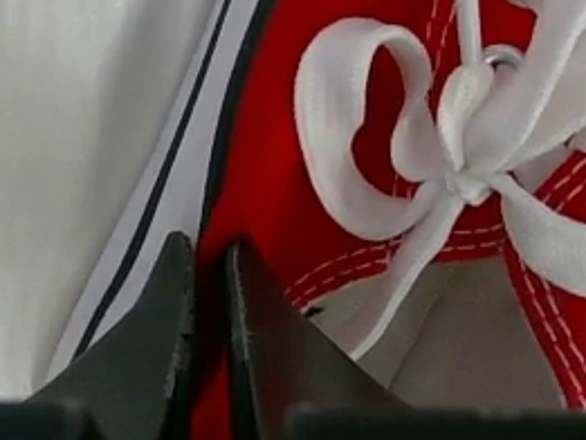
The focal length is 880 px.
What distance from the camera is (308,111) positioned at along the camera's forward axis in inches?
5.30

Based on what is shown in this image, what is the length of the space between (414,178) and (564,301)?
0.102ft

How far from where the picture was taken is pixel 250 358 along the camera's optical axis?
95mm

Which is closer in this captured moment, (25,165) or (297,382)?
(297,382)

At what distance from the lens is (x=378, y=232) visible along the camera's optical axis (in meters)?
0.141

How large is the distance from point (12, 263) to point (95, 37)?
4.5cm

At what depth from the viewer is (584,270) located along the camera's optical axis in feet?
0.439

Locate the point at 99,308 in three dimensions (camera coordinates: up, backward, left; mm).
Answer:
(-17, -171, 38)

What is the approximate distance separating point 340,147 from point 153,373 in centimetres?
5.6

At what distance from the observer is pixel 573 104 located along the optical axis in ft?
0.412

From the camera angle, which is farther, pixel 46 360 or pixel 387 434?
pixel 46 360

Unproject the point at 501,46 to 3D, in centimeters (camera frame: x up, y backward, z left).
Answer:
(2.7, -13.7, -3.2)

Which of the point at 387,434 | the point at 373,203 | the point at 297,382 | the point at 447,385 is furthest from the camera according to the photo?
the point at 447,385

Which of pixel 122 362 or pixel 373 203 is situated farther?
pixel 373 203

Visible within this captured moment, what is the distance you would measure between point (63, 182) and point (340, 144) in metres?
0.055

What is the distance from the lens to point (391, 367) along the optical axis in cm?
18.0

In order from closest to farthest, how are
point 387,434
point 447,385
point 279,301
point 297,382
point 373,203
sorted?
point 387,434 → point 297,382 → point 279,301 → point 373,203 → point 447,385

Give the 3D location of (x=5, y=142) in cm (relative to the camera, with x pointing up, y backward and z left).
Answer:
(1.4, -15.2, 5.1)

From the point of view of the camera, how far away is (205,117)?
15.6 centimetres

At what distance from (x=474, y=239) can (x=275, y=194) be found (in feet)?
0.122

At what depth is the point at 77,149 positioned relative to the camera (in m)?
0.157

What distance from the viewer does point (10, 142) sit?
5.97 inches
